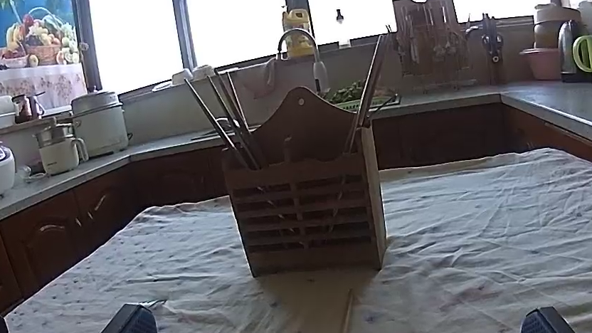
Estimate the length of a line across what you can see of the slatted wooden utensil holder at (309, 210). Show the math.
True size: about 19.0 cm
Edge pixels: (290, 91), (313, 268)
Apparent size = sqrt((313 - 290)^2 + (268 - 91)^2) = 178 px
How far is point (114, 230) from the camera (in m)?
1.48
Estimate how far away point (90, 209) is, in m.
1.37
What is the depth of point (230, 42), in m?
2.22
